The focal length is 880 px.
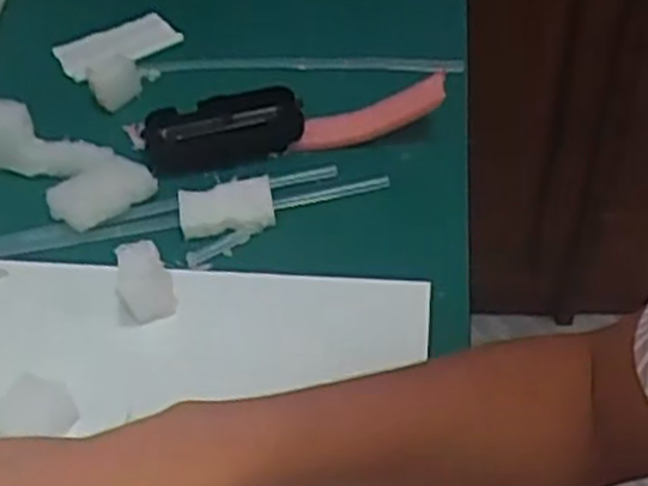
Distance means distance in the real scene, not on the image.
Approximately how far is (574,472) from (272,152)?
0.32 m

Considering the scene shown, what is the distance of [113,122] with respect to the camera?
2.229 feet

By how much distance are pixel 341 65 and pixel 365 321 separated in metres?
0.25

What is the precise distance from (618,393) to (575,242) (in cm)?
92.2

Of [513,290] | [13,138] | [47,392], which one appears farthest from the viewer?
[513,290]

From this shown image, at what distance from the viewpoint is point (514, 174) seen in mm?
1195

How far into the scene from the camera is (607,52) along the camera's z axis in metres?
1.08

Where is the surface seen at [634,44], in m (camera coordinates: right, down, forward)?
(0.380, -0.243, 1.078)

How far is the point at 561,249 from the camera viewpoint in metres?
1.30

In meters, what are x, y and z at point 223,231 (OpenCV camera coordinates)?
(-0.065, -0.007, 0.564)

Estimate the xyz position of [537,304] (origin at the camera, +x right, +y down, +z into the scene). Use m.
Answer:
(0.341, 0.098, 1.409)

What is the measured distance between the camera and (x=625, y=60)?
3.579 feet

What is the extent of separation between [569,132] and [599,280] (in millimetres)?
300

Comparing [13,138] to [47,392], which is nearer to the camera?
[47,392]

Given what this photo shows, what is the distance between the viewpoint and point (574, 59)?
1.08 meters

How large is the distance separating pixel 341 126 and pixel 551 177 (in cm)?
66.9

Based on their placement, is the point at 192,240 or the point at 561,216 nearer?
the point at 192,240

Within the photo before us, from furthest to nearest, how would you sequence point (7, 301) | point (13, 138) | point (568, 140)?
point (568, 140) > point (13, 138) > point (7, 301)

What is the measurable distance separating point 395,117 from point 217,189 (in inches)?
5.33

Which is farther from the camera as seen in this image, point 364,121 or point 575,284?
point 575,284

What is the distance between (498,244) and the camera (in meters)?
1.27

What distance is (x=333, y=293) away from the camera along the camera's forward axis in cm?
51.6

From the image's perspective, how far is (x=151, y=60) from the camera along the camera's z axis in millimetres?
698
